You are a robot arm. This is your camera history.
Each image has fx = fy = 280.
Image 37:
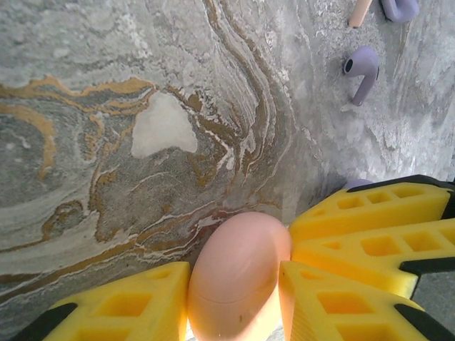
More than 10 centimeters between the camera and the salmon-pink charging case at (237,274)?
Nope

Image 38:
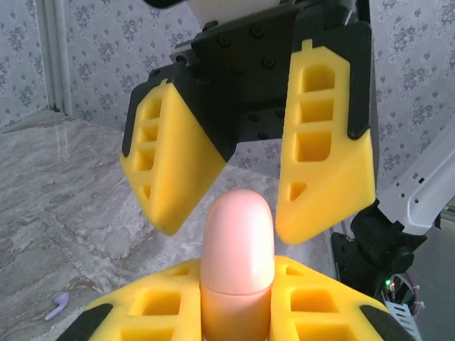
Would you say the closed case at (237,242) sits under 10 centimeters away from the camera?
Yep

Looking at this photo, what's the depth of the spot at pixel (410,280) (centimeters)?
49.5 centimeters

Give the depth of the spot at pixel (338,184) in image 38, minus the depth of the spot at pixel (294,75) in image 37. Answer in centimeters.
-3.3 centimeters

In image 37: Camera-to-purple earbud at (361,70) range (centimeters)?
13.9 centimeters

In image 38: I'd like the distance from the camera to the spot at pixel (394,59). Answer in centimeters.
58.0 centimeters

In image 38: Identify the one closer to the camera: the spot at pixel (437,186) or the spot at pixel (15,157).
The spot at pixel (437,186)

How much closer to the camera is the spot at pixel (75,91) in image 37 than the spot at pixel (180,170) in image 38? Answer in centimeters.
6.3 centimeters

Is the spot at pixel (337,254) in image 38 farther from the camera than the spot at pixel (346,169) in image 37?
Yep

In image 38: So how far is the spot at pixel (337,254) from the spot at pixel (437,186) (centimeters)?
22.0 centimeters

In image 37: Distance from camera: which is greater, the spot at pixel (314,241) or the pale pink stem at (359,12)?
The pale pink stem at (359,12)

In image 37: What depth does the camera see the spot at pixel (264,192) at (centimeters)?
11.8 centimeters

